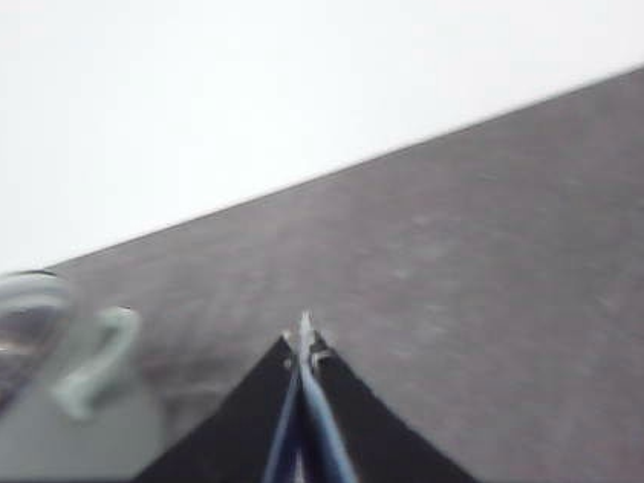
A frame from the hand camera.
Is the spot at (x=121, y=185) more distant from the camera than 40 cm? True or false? true
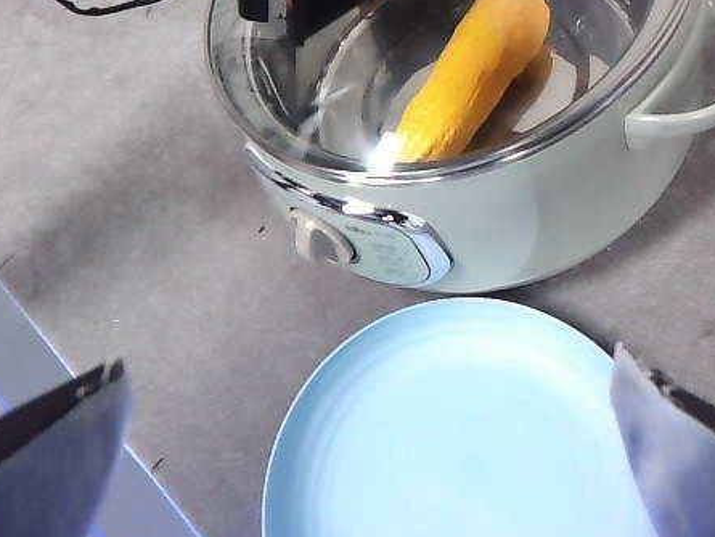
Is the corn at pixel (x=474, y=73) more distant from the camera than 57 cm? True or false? false
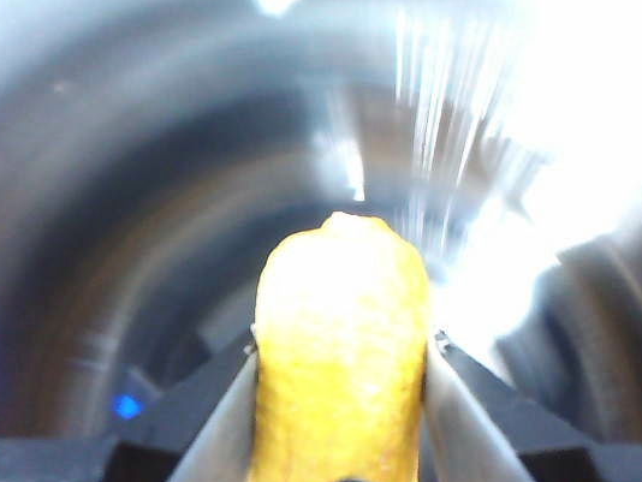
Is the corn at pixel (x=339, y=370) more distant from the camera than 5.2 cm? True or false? true
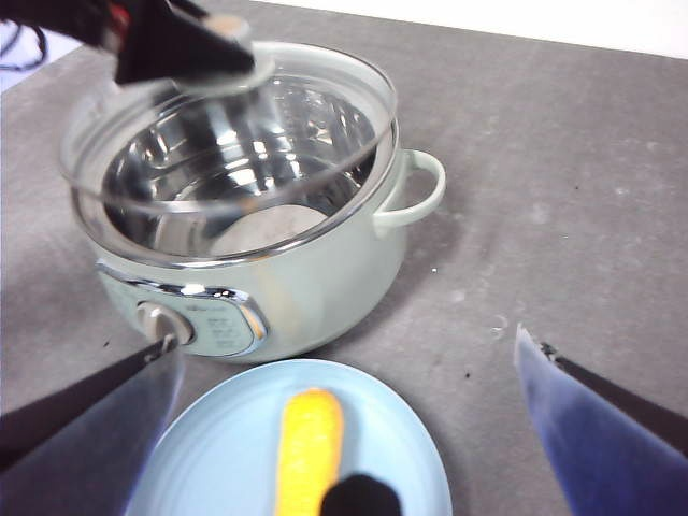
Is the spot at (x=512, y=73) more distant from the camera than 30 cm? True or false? true
